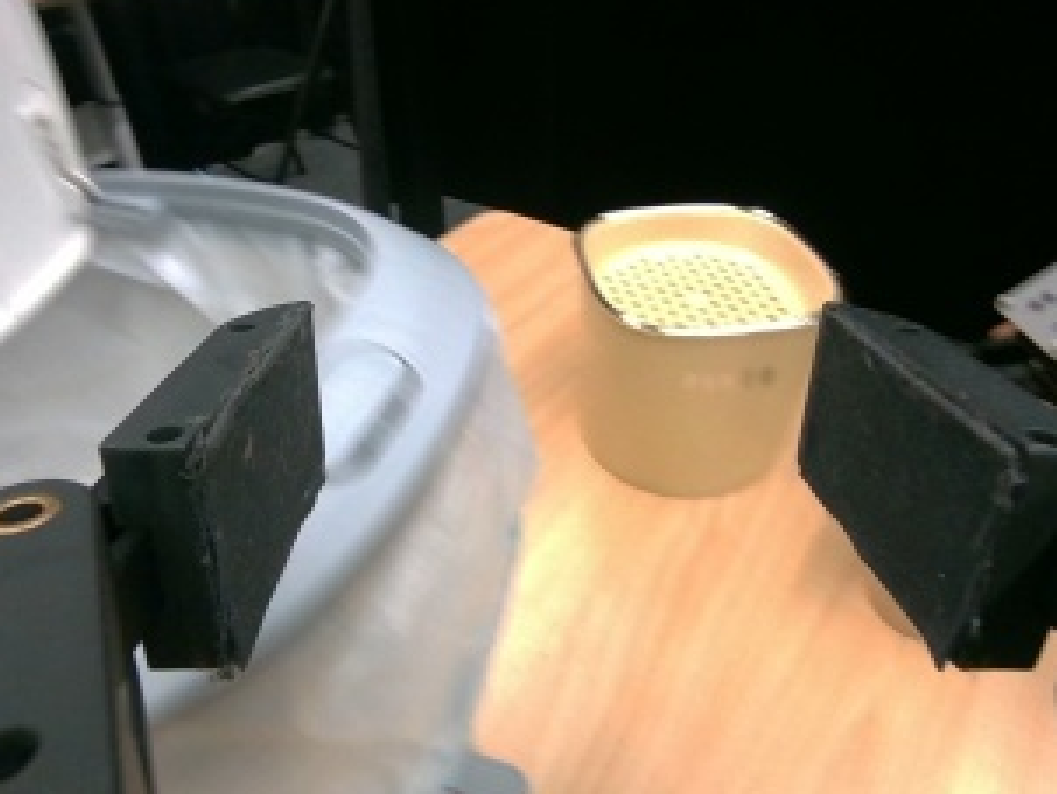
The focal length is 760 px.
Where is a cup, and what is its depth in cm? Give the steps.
Position in the image: (708, 288)
Endpoints: (705, 204), (712, 494)
Apparent size = √((712 − 705)² + (494 − 204)²) = 290 px
Actual size ≈ 18.8 cm
Depth = focal length × actual size ÷ apparent size = 760 × 18.8 ÷ 290 = 49.3 cm
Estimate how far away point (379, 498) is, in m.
0.146
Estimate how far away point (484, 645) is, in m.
0.209
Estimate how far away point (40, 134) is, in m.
0.242
